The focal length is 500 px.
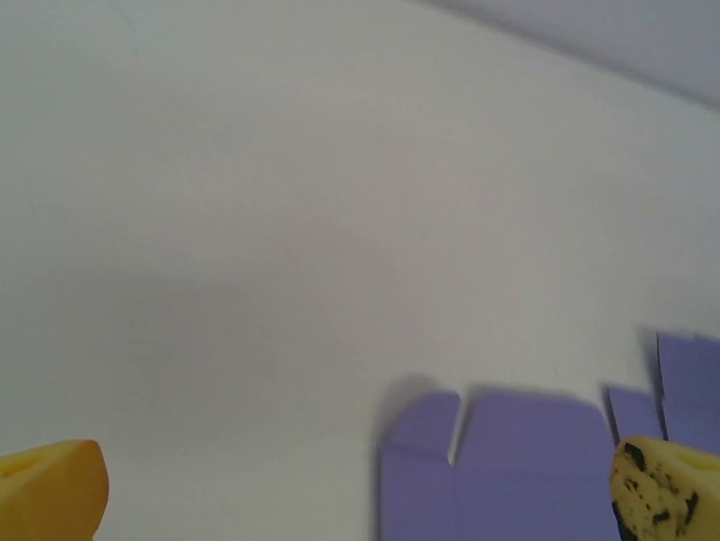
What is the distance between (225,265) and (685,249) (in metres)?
0.35

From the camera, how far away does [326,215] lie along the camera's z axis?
282 mm

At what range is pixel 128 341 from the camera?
0.695ft

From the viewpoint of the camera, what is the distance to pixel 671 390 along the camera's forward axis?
31.3 cm

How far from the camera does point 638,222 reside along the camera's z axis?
1.259 feet

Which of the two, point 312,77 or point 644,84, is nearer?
point 312,77

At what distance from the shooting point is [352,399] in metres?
0.24

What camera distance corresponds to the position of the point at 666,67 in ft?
1.60

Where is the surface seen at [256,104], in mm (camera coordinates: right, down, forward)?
(-63, -99, 302)

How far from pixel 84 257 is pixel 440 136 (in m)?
0.24

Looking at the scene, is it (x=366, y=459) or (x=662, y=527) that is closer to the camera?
(x=662, y=527)

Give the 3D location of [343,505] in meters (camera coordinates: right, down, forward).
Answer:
(-0.007, 0.100, 0.211)

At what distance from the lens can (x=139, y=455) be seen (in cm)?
19.3

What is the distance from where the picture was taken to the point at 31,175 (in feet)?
0.76

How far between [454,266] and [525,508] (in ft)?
0.43

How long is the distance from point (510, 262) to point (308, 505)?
0.19m

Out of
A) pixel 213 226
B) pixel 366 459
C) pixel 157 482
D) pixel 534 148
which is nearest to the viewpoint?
pixel 157 482

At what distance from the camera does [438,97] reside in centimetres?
36.9

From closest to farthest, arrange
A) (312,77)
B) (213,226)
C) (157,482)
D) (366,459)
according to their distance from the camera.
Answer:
1. (157,482)
2. (366,459)
3. (213,226)
4. (312,77)

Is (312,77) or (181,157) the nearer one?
(181,157)

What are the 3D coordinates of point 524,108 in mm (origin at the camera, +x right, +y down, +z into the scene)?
(131, -128, 403)

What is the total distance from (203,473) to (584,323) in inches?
9.35

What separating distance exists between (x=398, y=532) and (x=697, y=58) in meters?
0.51
